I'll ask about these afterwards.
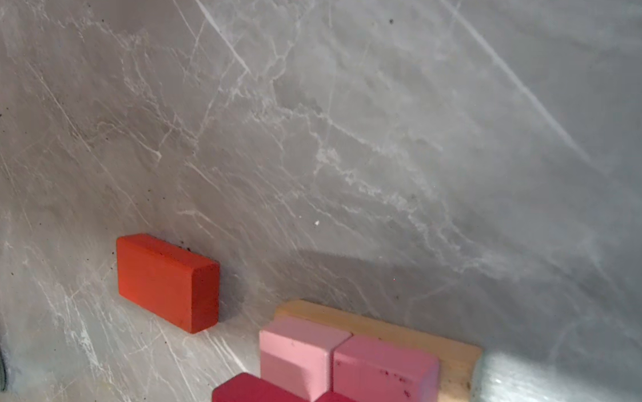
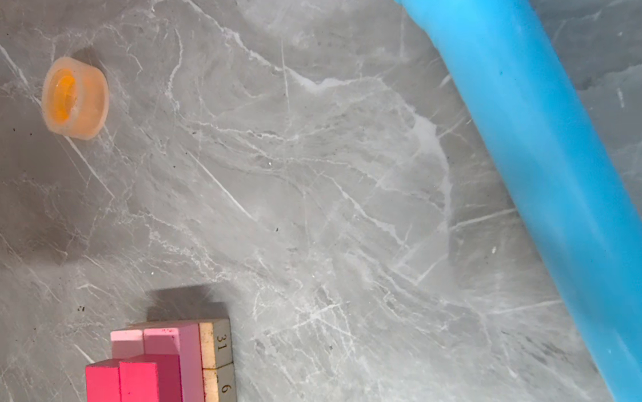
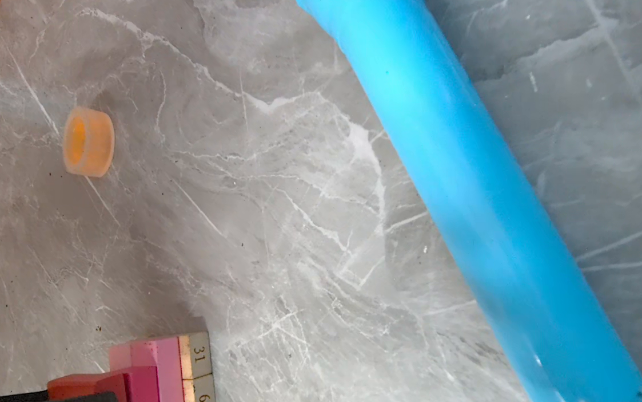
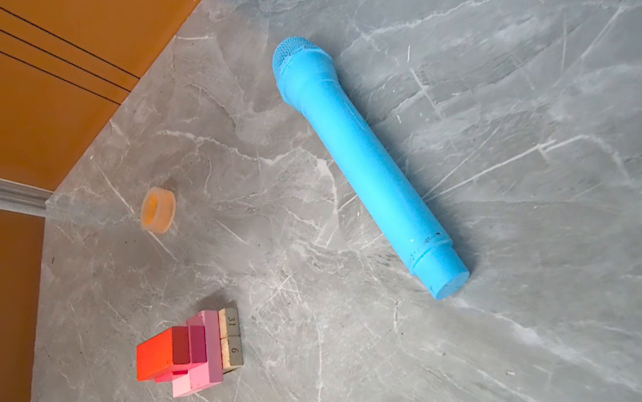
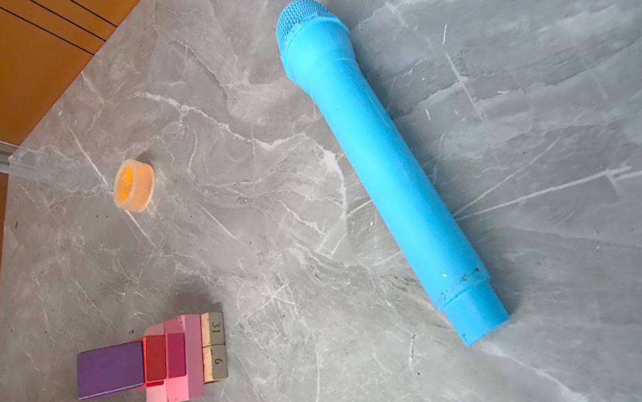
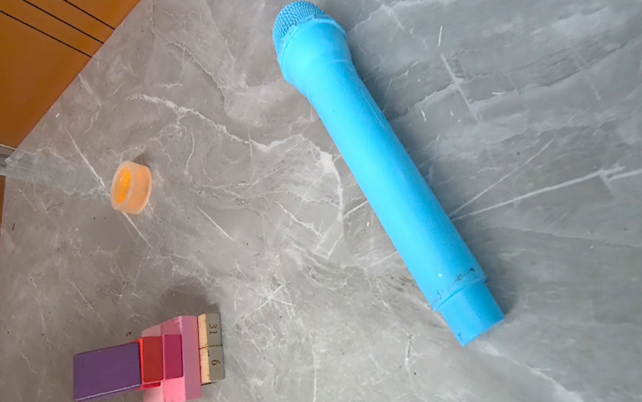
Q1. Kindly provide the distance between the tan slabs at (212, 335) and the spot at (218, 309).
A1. Around 2.2 centimetres

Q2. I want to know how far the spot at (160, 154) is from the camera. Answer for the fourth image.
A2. Around 54.5 centimetres

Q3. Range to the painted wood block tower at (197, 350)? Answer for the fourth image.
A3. Around 32.7 centimetres

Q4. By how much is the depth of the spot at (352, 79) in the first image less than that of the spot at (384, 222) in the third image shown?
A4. 3.8 centimetres

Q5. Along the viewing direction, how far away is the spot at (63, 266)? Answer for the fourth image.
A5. Around 72.1 centimetres

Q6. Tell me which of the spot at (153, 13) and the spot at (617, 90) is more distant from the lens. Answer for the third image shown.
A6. The spot at (153, 13)

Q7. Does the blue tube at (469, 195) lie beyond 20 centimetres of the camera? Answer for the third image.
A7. Nope

